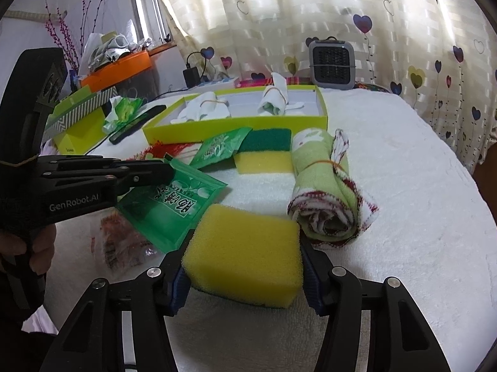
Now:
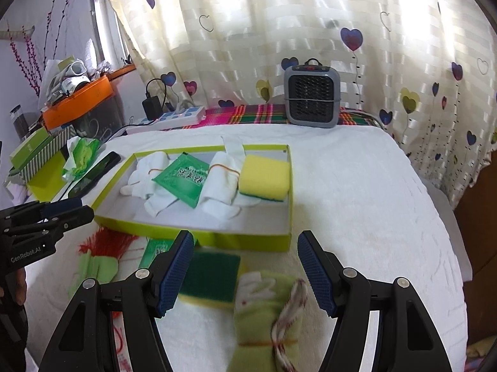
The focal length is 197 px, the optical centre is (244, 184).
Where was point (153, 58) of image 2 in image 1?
[195, 34]
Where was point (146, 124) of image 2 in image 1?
[185, 89]
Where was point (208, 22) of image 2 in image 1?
[244, 7]
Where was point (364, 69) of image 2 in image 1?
[375, 48]
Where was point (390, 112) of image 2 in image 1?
[399, 84]
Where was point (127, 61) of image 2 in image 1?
[166, 39]
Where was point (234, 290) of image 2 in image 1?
[290, 144]
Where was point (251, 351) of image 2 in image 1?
[315, 163]
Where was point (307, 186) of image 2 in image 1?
[334, 112]
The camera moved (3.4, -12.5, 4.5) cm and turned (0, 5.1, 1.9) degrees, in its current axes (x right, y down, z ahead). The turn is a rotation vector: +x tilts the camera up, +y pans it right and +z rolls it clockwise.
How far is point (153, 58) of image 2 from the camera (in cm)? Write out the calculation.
Match in image 1: (195, 34)
Lens distortion: too large to triangulate
Depth by eye ≈ 42.2 cm
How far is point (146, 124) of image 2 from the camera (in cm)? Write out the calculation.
Match in image 1: (185, 89)
Lens distortion: too large to triangulate
Depth by eye ≈ 49.7 cm
